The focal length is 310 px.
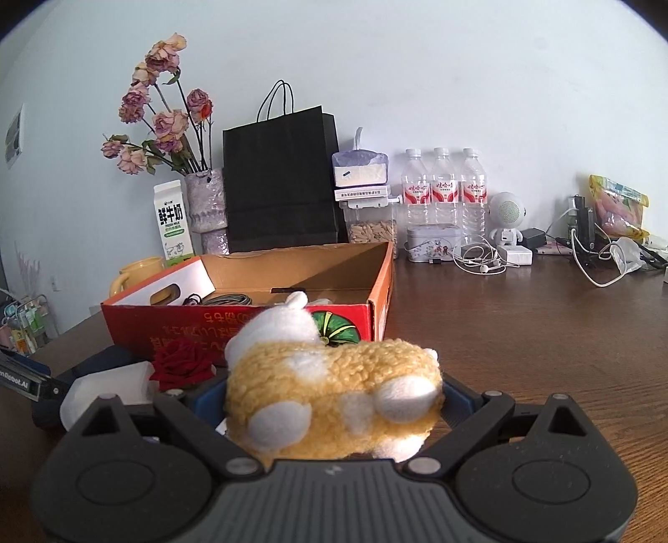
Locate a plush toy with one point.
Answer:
[334,401]

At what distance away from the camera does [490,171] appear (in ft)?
1.942

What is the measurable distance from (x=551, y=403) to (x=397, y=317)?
288mm

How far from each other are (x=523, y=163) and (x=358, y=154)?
0.390 metres

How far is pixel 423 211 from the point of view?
0.621 metres

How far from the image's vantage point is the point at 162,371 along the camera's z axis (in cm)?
21.8

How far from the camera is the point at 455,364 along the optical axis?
0.848 ft

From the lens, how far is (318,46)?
0.562m

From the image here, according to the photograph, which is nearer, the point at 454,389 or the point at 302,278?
the point at 454,389

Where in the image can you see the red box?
(219, 321)

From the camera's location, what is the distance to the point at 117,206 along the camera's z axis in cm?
87.1

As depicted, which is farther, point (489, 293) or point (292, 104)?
point (292, 104)

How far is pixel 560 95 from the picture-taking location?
1.519ft

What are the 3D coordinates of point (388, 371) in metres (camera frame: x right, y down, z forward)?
(0.019, 0.025, 0.108)

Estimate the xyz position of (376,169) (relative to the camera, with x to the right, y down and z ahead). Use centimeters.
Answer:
(7.8, -24.6, 53.8)

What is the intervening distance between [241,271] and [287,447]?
43.2cm

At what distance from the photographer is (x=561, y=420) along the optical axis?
70 mm

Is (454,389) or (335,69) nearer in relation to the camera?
(454,389)

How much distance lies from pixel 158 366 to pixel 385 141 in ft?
2.079
